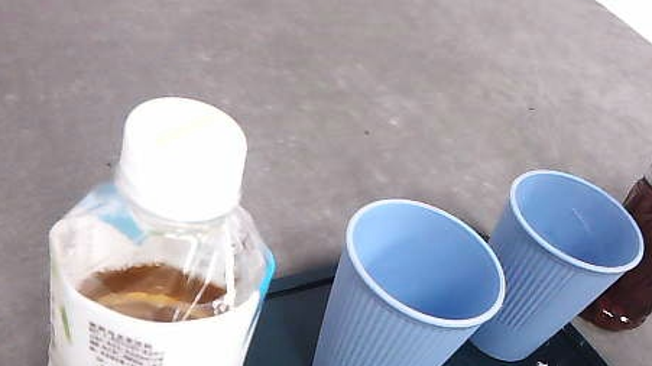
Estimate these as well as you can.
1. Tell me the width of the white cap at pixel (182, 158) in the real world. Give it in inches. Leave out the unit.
1.1
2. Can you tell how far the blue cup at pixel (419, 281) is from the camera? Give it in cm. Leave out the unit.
36.9
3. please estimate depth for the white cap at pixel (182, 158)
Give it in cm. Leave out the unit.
15.8
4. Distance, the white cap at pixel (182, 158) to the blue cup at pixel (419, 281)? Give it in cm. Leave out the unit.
22.7
